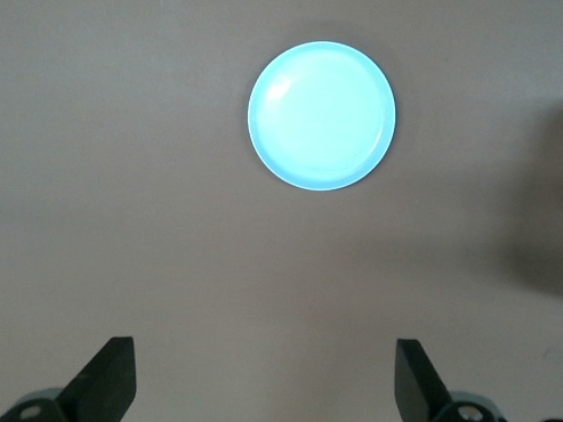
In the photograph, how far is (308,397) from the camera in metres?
0.651

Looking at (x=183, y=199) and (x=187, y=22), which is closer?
(x=187, y=22)

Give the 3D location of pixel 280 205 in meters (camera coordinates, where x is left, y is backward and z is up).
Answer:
(0.001, -0.598, 0.007)

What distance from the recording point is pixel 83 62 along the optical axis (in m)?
0.584

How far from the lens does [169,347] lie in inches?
25.87

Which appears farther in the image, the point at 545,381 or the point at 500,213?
the point at 545,381

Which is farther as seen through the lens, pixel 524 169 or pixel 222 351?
pixel 222 351

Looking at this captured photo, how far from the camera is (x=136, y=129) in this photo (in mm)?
596

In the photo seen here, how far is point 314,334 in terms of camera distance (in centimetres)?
63.0

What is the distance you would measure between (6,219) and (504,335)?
720 mm

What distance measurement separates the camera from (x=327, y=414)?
65.4 centimetres

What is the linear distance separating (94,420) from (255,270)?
0.496 meters

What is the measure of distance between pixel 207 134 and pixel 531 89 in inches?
16.40

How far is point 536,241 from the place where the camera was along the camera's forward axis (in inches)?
22.55

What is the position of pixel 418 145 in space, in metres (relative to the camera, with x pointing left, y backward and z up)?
(-0.177, -0.564, 0.085)

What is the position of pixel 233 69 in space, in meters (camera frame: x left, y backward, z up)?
(0.062, -0.567, 0.184)

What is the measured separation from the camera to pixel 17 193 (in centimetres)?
63.1

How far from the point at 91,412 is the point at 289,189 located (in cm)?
48.1

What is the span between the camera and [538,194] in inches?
22.07

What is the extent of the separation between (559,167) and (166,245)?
53.1 cm

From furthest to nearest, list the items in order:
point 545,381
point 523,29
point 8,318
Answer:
point 8,318
point 545,381
point 523,29

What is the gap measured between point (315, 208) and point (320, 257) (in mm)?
69

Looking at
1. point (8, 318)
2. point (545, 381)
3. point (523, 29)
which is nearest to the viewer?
point (523, 29)
